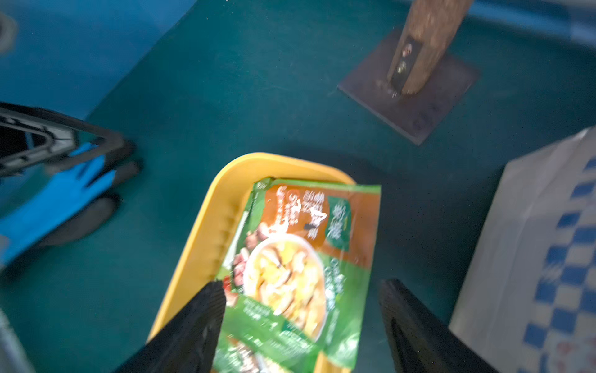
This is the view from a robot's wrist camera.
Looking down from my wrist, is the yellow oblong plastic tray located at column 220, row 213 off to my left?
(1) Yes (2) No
1

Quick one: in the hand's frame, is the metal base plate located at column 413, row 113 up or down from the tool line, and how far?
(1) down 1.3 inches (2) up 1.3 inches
2

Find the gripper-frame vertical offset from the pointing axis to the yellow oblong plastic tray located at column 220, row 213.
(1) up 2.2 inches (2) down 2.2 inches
2

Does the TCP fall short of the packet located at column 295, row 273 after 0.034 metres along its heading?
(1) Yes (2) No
1

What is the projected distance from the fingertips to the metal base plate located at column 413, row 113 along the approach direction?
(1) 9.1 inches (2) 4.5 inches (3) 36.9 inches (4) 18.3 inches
1

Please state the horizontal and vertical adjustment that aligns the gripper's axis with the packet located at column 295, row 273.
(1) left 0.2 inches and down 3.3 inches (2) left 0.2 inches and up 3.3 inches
1

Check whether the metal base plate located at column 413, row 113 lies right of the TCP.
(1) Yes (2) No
1

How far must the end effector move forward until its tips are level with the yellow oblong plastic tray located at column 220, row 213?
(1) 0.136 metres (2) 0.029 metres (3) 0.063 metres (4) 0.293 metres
1

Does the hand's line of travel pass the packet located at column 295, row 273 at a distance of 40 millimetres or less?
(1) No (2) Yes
1

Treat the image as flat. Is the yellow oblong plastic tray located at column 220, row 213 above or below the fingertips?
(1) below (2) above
2

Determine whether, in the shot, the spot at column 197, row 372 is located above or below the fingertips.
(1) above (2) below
2

